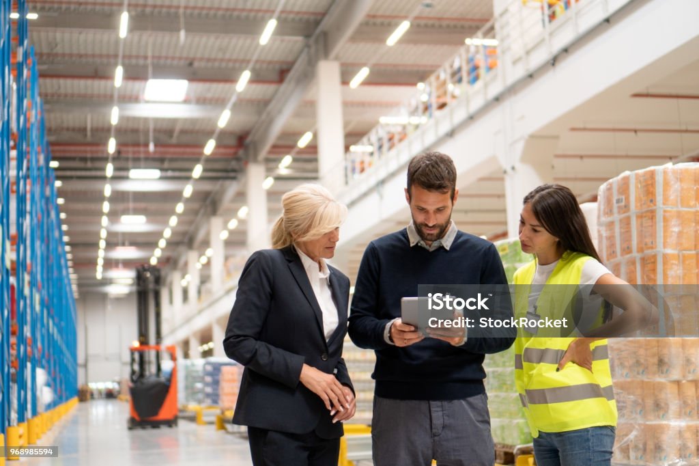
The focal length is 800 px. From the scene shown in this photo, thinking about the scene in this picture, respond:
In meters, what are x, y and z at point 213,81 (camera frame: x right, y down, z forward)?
(-4.11, -4.56, 23.98)

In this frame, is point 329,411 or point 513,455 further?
point 513,455

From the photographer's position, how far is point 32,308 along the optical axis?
13.6 meters

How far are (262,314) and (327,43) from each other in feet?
65.5

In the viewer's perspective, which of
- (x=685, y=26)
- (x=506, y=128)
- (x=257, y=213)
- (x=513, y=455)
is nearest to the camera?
(x=513, y=455)

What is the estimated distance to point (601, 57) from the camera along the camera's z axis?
1089 cm

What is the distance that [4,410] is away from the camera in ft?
28.9

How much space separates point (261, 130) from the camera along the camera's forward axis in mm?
29391

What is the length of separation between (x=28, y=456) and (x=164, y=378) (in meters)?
9.87

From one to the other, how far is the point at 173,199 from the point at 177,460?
87.1 feet

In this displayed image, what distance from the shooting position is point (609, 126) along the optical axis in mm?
14312

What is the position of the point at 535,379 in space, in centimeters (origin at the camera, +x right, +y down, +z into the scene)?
(66, 52, 280)

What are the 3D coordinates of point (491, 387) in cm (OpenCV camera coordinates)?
(116, 126, 650)

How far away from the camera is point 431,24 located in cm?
2197

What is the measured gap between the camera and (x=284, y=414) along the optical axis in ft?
8.79

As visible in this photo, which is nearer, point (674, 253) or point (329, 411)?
point (329, 411)

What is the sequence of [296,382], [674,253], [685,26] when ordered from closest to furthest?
[296,382]
[674,253]
[685,26]

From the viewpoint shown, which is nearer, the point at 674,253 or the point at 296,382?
the point at 296,382

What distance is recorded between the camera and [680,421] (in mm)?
4859

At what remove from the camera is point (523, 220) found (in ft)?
9.52

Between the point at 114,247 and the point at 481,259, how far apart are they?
47003mm

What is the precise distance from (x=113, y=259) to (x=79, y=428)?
101 feet

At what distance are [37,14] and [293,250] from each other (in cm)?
1900
